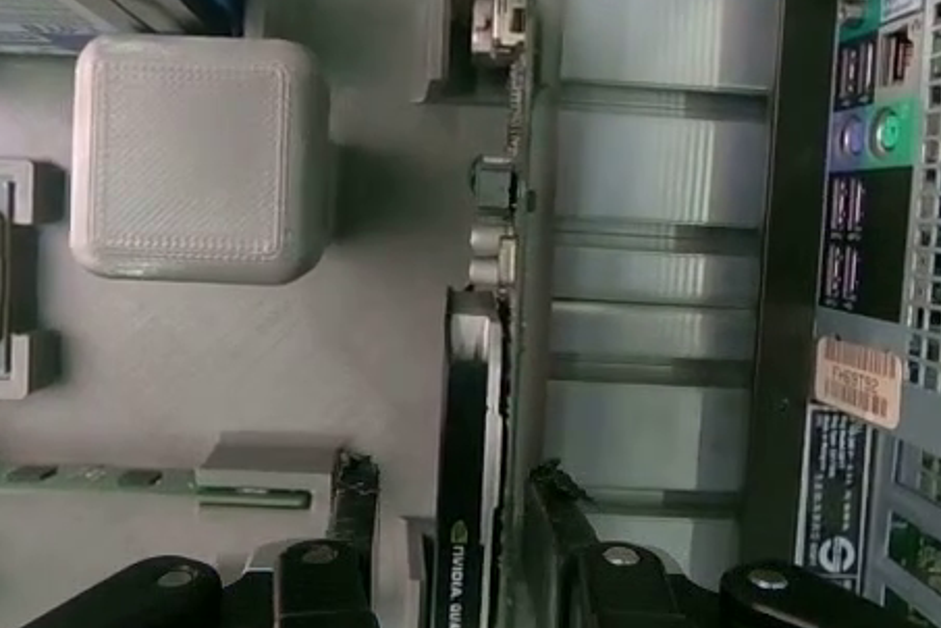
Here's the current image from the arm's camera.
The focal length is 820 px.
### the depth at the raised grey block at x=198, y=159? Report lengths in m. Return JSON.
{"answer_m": 0.09}

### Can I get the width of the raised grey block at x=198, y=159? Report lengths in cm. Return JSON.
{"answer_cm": 3}

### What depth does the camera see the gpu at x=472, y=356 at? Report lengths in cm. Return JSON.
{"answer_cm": 16}

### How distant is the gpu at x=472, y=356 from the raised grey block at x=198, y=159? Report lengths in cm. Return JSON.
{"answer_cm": 8}

